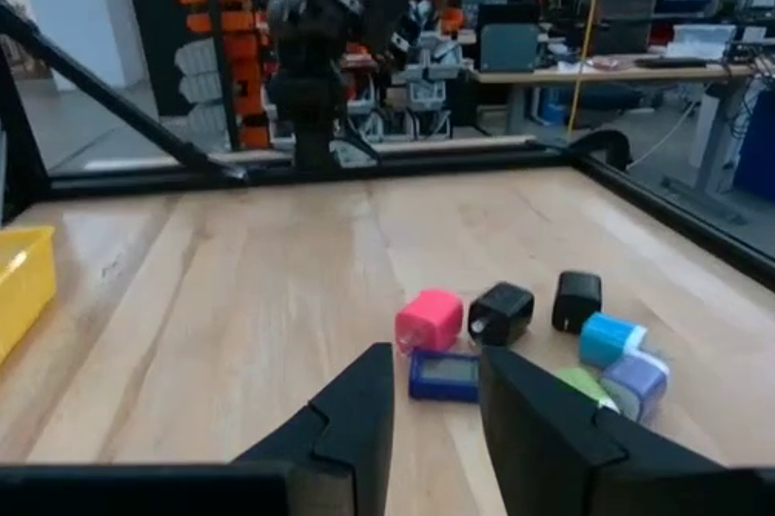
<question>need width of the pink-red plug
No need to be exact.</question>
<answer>5 centimeters.</answer>
